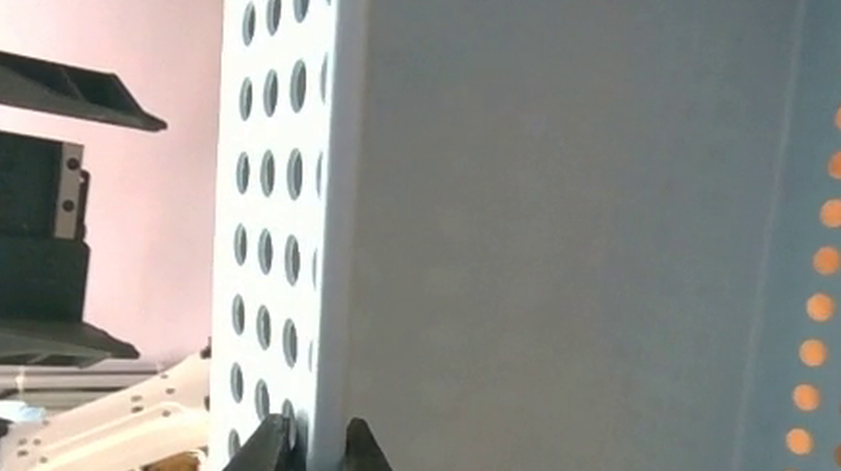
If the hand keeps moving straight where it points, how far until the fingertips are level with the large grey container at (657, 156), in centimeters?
The large grey container at (657, 156): 10.9 cm.
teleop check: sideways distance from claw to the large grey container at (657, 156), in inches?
My estimate is 3.7 in right.
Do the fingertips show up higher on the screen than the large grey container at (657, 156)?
No.
